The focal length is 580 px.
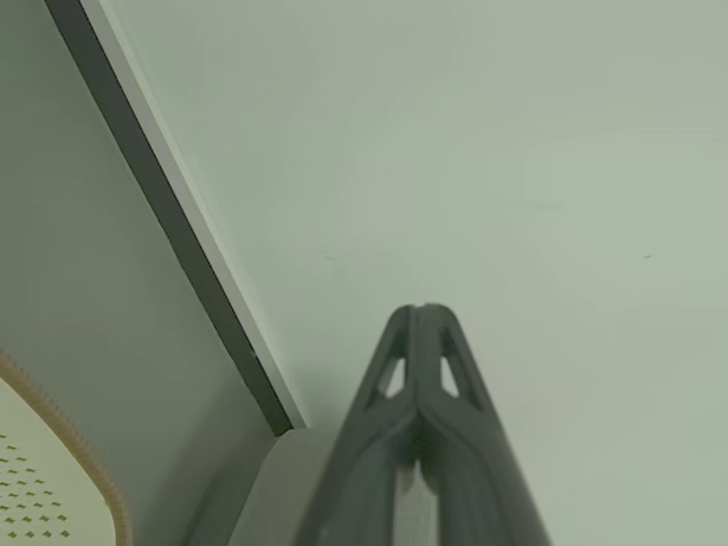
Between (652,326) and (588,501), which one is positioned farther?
(588,501)

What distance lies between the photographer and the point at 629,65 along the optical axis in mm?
550

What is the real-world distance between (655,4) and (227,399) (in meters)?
0.737

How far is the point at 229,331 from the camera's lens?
0.817 meters

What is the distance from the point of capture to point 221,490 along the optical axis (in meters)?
0.796

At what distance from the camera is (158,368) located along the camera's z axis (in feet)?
2.458

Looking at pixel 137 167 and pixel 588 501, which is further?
pixel 588 501

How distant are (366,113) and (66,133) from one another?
13.06 inches

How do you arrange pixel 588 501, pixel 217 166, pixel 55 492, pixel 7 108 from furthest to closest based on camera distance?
pixel 588 501 → pixel 217 166 → pixel 7 108 → pixel 55 492

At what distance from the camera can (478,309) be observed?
733 millimetres

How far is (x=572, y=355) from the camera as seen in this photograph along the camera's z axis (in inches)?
29.38

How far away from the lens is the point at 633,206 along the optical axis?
0.623m

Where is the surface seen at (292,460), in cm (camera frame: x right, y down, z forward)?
(-9.4, 25.4, 77.3)

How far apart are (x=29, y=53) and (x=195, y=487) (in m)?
0.556

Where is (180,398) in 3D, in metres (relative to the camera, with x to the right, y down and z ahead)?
(-0.243, 0.168, 0.778)

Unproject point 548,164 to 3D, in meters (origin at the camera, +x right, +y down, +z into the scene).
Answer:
(0.203, -0.120, 0.617)

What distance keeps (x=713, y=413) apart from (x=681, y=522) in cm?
25.8

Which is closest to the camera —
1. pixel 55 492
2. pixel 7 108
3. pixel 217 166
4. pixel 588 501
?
pixel 55 492

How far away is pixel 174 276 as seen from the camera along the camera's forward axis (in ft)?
2.599

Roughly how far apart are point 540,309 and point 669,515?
1.561 ft

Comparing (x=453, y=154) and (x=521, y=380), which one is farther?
(x=521, y=380)

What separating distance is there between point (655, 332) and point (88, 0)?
749 millimetres

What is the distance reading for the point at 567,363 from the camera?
0.754 meters
